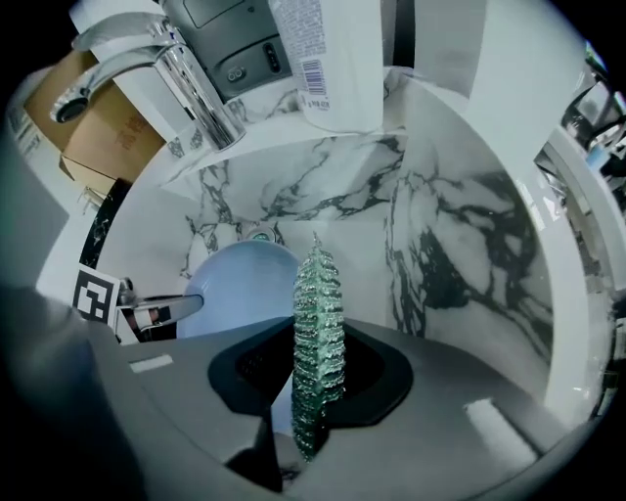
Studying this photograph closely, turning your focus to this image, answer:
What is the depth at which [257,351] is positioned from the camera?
0.200 ft

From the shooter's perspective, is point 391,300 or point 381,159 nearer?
point 381,159

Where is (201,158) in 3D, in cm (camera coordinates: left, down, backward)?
(16.0, -12.3, -16.1)

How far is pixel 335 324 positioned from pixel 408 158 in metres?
0.13

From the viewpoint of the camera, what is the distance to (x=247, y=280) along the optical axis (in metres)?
0.20

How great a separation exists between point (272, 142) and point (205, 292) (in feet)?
0.79

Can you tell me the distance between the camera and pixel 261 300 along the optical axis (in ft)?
0.63

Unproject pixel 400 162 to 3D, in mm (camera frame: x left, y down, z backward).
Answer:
(-78, -74, -112)

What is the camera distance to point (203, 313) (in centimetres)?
19.6

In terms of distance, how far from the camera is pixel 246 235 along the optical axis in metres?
0.25

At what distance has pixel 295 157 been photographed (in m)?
0.13

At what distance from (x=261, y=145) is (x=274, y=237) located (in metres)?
0.14

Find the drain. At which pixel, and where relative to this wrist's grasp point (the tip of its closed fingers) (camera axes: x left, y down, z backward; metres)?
(259, 233), offset (0.088, -0.073, -0.140)

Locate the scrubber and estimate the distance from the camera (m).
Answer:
[318, 323], 0.072 m

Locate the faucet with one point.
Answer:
(186, 78)

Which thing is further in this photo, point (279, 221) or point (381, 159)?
point (279, 221)

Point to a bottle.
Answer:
(328, 59)

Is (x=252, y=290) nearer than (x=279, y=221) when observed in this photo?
Yes

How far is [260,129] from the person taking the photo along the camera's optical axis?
0.465 feet

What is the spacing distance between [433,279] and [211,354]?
0.11m

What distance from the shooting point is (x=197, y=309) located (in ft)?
0.62
